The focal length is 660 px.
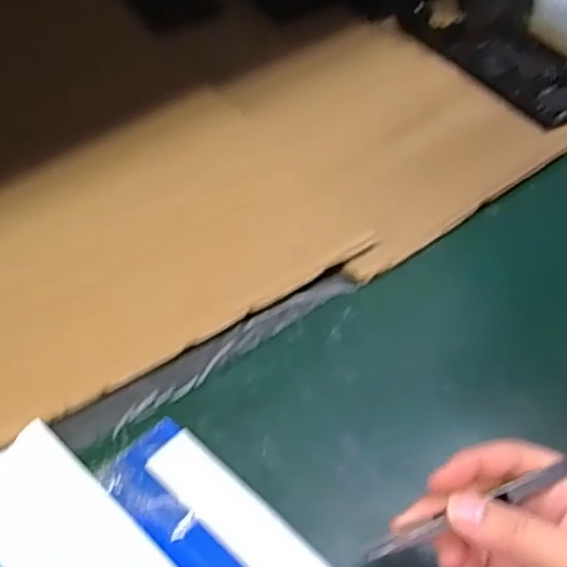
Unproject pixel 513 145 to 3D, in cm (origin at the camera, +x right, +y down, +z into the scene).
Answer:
(17.6, -10.3, 57.2)

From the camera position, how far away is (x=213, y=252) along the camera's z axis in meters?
0.466

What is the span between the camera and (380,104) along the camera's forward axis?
0.595 m

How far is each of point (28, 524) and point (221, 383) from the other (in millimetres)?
146

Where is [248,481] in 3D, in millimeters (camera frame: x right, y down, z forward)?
(-21, 115, 367)

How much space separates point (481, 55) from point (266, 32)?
195mm

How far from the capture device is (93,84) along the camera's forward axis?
60.1 centimetres

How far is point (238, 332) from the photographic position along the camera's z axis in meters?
0.437

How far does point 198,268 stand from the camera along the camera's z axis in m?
0.456

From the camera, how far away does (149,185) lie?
0.521 metres

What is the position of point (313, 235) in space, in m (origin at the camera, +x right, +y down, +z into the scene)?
(0.018, -0.030, 0.483)

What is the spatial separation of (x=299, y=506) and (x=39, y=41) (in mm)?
464

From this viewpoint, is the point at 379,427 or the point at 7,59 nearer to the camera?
the point at 379,427

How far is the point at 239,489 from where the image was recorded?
1.192 feet

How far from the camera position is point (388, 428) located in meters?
0.407

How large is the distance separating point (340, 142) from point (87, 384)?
0.939ft

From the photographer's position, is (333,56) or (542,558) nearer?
(542,558)

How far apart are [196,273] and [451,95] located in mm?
294

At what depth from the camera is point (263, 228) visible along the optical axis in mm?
484

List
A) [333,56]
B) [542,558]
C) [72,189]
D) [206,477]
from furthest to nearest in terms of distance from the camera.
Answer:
[333,56] > [72,189] > [206,477] > [542,558]

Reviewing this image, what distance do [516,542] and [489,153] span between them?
0.365m

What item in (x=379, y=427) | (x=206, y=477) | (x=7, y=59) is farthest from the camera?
(x=7, y=59)
